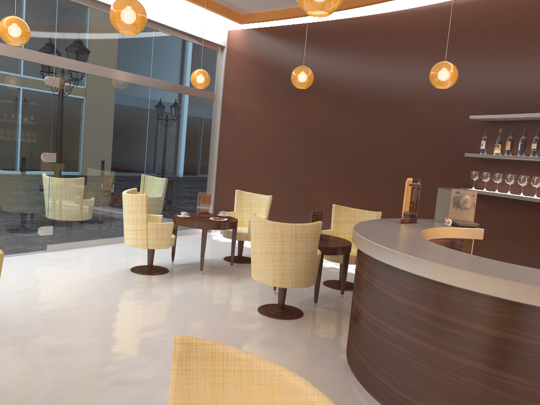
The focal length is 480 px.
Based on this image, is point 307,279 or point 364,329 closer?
point 364,329

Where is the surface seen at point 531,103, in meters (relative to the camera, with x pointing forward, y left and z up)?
(5.30, -2.88, 1.09)

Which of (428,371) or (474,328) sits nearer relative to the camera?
(474,328)

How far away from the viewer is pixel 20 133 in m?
6.09

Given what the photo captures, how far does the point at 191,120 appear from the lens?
28.0 feet

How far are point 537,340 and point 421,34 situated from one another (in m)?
5.20

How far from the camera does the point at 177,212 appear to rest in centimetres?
855

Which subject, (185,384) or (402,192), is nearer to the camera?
(185,384)

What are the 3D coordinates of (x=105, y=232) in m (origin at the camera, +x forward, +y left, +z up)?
(7.34, 2.52, -0.46)

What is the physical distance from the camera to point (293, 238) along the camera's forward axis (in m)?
4.53

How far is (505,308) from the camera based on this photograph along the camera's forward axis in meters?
2.47

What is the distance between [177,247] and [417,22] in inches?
192

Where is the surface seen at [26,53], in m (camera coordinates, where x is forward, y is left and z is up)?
(6.00, 3.05, 1.86)

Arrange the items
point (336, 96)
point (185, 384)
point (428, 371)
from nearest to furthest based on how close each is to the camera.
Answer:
point (185, 384) → point (428, 371) → point (336, 96)

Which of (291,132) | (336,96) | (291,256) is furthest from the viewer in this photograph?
(291,132)

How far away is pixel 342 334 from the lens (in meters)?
4.52

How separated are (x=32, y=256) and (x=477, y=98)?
6.03 m

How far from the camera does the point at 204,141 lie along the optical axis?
8877 mm

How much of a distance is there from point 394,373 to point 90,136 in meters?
5.55

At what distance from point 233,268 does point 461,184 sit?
10.4 ft

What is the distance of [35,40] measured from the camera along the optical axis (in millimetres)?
6086

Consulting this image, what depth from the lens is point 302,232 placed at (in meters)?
4.53

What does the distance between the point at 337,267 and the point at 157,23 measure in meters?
4.74
